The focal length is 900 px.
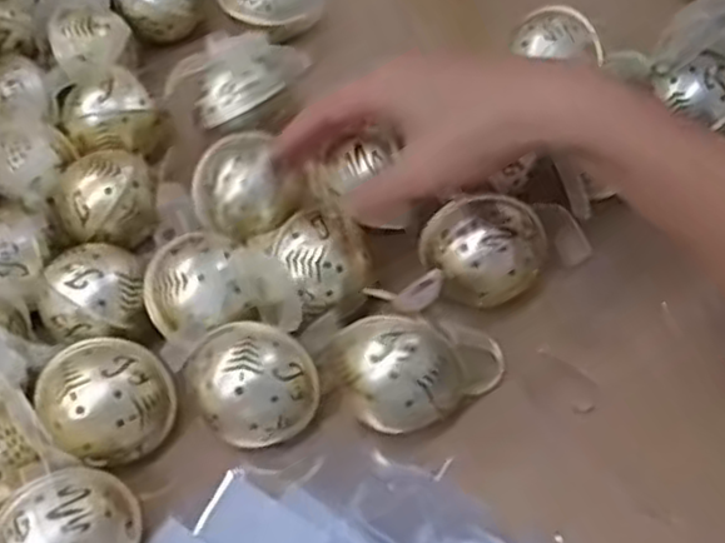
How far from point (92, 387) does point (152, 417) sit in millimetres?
31

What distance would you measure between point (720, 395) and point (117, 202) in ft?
1.00

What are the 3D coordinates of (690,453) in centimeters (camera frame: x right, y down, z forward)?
(14.5, 8.0, 40.2)

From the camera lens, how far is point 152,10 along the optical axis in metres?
0.54

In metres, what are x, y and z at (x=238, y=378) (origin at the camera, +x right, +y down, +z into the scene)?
(-0.054, 0.046, 0.399)

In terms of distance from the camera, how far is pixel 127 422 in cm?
40.8

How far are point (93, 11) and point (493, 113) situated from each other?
0.929 feet

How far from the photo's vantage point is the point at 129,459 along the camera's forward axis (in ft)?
1.38

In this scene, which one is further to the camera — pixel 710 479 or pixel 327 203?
pixel 327 203

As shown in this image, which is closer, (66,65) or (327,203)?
(327,203)

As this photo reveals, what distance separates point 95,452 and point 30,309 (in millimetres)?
87

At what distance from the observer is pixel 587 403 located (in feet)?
1.40

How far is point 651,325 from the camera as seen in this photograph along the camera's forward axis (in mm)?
422

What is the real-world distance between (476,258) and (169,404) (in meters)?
0.16

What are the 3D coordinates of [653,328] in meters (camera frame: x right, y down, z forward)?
(0.137, 0.027, 0.422)

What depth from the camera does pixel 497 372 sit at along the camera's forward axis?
0.43 metres

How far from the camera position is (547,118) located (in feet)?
1.19

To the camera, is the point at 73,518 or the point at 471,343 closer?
the point at 73,518

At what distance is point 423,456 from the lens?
43.8cm

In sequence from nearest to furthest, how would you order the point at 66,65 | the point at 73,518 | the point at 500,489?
the point at 73,518
the point at 500,489
the point at 66,65

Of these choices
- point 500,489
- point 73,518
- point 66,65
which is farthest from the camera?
point 66,65

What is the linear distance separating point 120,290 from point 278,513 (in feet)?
0.42

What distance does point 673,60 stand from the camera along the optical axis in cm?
45.6
